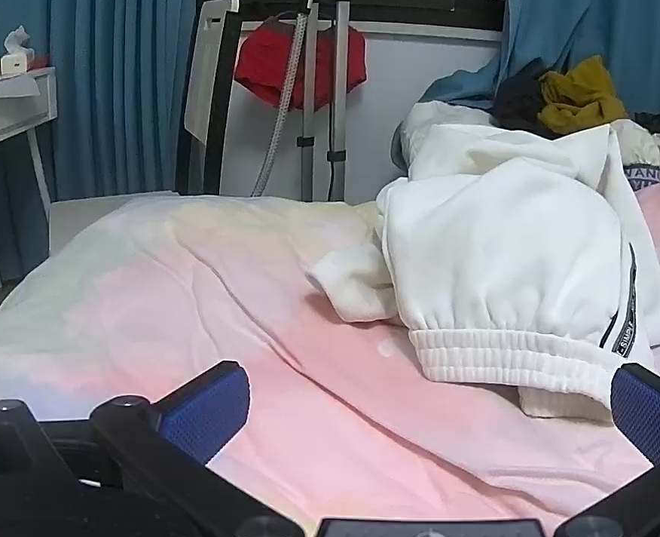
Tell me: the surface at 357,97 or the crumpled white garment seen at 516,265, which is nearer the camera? That's the crumpled white garment seen at 516,265.
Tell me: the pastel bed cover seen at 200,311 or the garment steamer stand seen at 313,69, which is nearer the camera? That's the pastel bed cover.
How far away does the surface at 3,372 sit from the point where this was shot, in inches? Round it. Around 17 inches.
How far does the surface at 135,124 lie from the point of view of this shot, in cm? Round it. Close to 179 centimetres.
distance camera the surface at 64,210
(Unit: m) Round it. It's about 1.49 metres away.
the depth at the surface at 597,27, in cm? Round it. Depth: 156 centimetres.
